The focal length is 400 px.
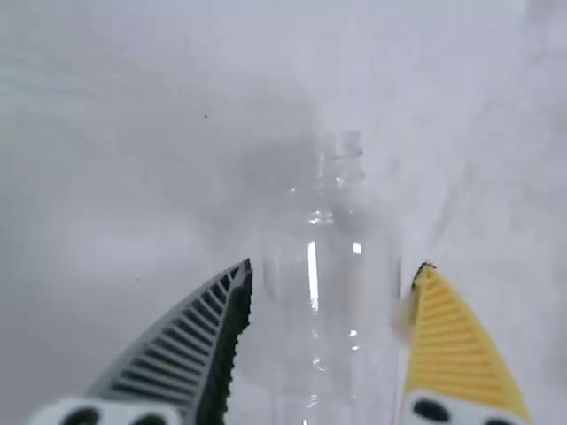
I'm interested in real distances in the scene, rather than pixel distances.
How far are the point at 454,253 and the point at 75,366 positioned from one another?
0.15 metres

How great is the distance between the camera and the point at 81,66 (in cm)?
13.2

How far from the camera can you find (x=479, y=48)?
0.13 m

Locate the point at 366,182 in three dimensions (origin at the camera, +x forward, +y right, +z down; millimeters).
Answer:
(138, 28, -11)

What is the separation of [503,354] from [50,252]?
0.17m

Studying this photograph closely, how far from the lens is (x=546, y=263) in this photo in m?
0.14

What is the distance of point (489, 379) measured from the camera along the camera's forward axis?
79 millimetres

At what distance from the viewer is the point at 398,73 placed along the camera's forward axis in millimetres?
129

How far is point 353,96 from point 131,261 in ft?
0.32

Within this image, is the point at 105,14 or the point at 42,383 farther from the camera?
the point at 42,383

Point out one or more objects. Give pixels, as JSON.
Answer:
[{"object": "clear topless bottle", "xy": [332, 230]}]

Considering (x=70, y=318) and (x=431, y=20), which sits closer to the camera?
(x=431, y=20)

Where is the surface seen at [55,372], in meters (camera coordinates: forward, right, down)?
(0.161, -0.092, 0.063)

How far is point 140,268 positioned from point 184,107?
6.1 cm

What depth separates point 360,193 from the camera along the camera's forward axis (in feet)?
0.45

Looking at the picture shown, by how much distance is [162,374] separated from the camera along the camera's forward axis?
0.278ft

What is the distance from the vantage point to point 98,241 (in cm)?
14.6
